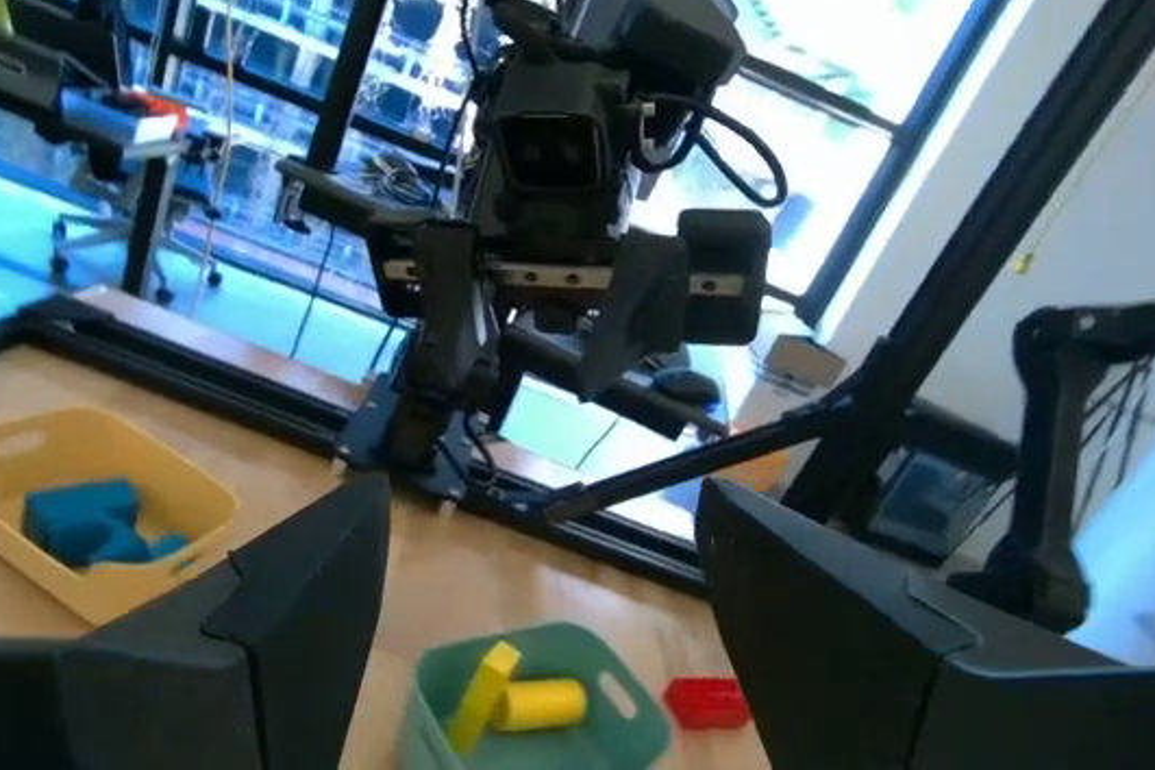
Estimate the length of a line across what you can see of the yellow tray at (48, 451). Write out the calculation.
Physical span ≈ 11.6 cm
Edges: (30, 579), (141, 431)
Span in pixels = √((141 - 30)² + (579 - 431)²) = 185 px
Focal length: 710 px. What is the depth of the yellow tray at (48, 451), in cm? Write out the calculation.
Distance = focal length × physical span / span in pixels = 710 × 11.6 / 185 = 44.5 cm
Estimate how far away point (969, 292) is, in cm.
56.0
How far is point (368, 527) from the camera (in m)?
0.090
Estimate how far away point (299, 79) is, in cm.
312.3
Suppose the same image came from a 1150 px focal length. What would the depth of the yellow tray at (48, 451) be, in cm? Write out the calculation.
Distance = focal length × physical span / span in pixels = 1150 × 11.6 / 185 = 72.1 cm
